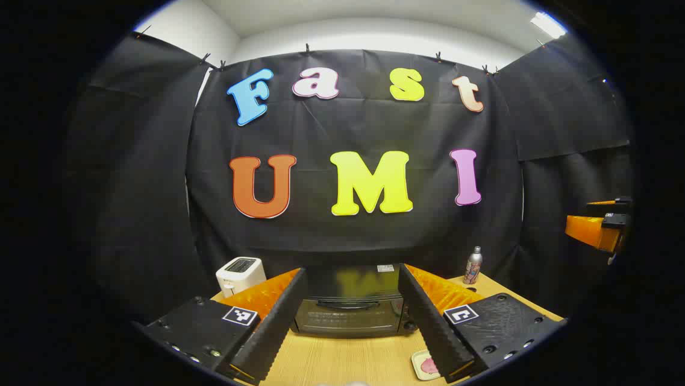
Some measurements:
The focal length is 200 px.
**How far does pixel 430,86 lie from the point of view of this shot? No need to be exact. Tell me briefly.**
It's about 786 mm away.

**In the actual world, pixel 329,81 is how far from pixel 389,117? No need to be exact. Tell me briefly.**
They're about 361 mm apart.

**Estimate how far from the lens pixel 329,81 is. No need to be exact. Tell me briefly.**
The camera is 794 mm from pixel 329,81.

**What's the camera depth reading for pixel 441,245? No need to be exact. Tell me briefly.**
Close to 757 mm.

